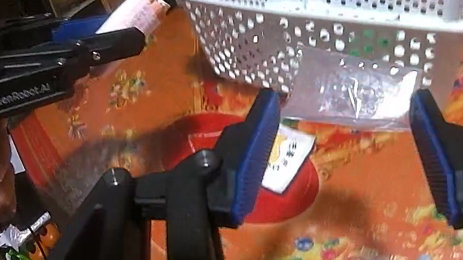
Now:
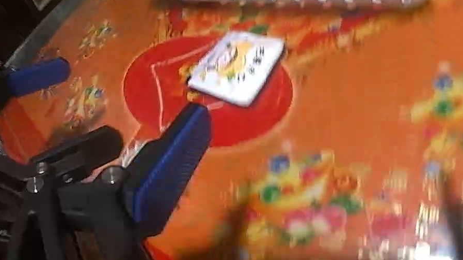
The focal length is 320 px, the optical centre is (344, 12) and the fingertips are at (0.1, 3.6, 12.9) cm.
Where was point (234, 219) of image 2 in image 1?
out of view
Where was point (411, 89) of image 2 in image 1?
[416, 194]
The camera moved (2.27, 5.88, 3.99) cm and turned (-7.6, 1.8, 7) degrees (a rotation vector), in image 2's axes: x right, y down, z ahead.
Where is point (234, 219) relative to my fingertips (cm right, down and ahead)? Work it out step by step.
Same point in image 1: out of view, so can't triangulate
Estimated depth ≈ 14.7 cm
Right of the camera ≈ -6.3 cm
Down from the camera ≈ 11.9 cm
Offset = (right, down, depth) - fingertips = (-6.3, 11.9, 14.7) - (0.1, 3.6, 12.9) = (-6.4, 8.3, 1.8) cm
Would the fingertips close on that exact spot? no
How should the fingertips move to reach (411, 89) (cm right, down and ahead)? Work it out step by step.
Same point in image 1: (416, 194)
Lens distortion: too large to triangulate
Estimated depth ≈ 20.5 cm
Right of the camera ≈ 4.5 cm
Down from the camera ≈ 5.1 cm
Offset = (right, down, depth) - fingertips = (4.5, 5.1, 20.5) - (0.1, 3.6, 12.9) = (4.4, 1.5, 7.6) cm
Would the fingertips close on that exact spot? no
